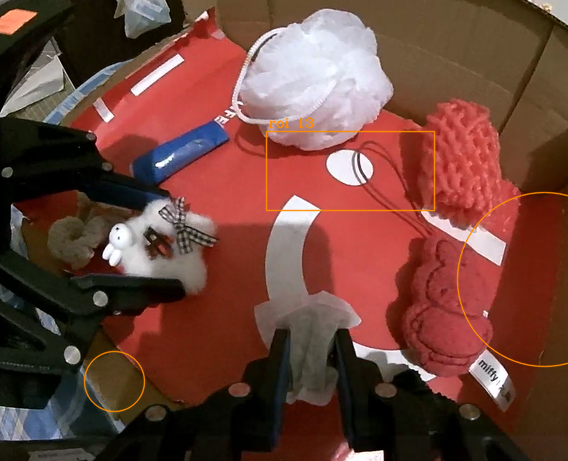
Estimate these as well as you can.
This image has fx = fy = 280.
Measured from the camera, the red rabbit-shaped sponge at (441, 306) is 4.1 inches away.
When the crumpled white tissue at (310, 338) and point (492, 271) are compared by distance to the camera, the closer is the crumpled white tissue at (310, 338).
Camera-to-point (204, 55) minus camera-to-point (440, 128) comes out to 3.6 inches.
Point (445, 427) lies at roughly 2.1 inches from the camera.
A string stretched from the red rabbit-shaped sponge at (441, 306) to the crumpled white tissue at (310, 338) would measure 2.3 inches.
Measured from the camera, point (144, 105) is 8.2 inches away.
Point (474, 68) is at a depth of 5.1 inches.
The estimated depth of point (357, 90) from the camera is 5.3 inches.
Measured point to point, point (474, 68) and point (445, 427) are 7.8 inches apart.
